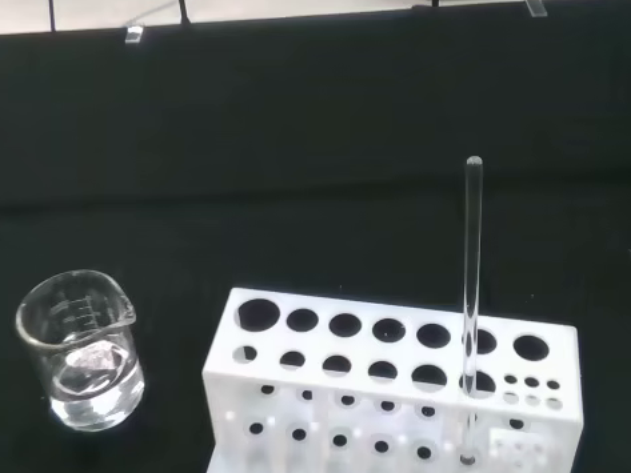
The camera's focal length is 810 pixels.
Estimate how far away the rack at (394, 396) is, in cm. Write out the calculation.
Real size ≈ 22.6 cm
Edges: (206, 387), (579, 387)
Size in pixels = 579 - 206 = 373 px
Distance from the camera = focal length * real size / size in pixels = 810 * 22.6 / 373 = 49.1 cm
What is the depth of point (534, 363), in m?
0.497
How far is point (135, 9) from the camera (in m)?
2.581
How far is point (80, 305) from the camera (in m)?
0.572
